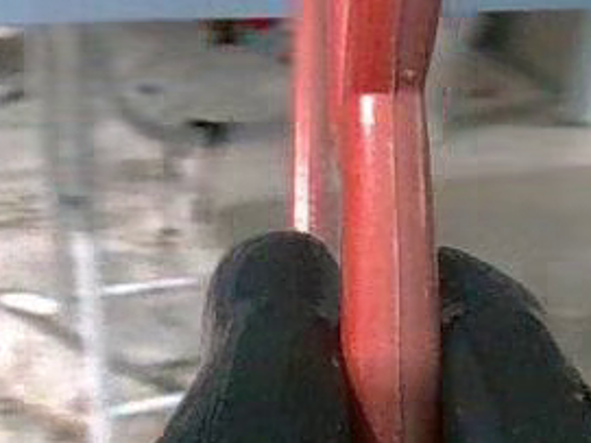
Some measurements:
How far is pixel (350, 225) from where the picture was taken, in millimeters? Approx. 77 mm
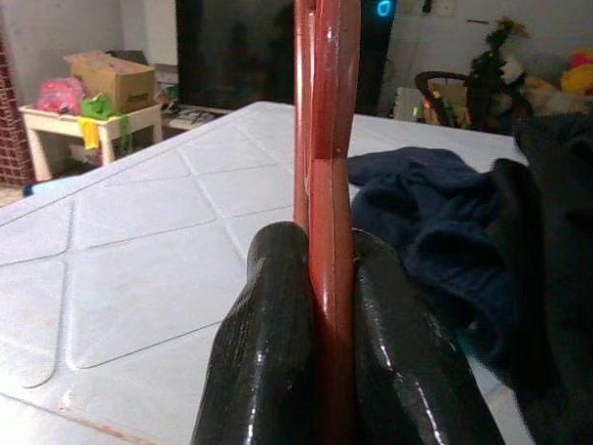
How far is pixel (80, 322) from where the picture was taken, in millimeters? Approx. 220 mm
